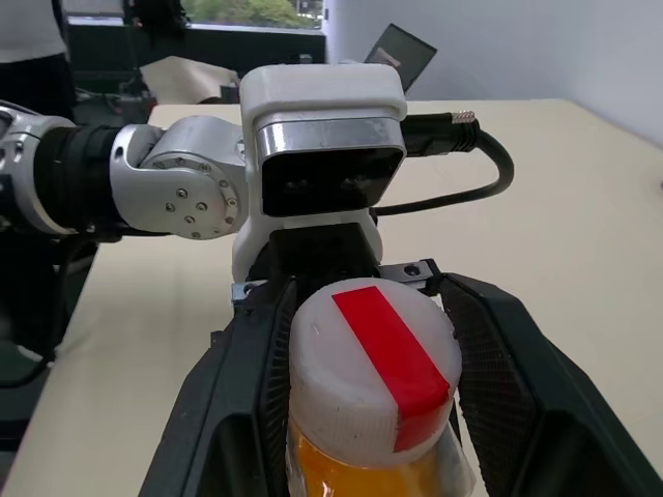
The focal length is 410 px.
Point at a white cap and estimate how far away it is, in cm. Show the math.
Position in the image: (376, 352)
Endpoints: (375, 279), (375, 466)
Span in pixels = 466 - 279 = 187 px
Actual span ~ 4.1 cm
Depth = focal length * actual span / span in pixels = 410 * 4.1 / 187 = 9.0 cm
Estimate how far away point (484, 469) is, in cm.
7.6
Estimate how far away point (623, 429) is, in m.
0.06
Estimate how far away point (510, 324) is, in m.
0.07
